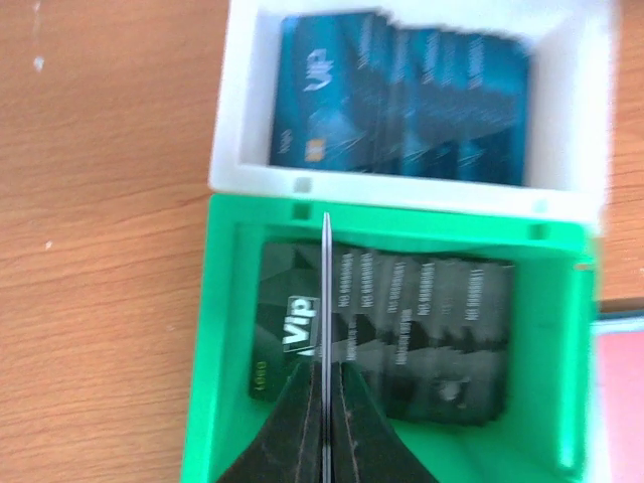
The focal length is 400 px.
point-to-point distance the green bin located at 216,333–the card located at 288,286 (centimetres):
6.5
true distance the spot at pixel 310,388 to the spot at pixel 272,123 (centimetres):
17.0
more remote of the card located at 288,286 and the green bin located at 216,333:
card
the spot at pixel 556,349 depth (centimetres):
18.3
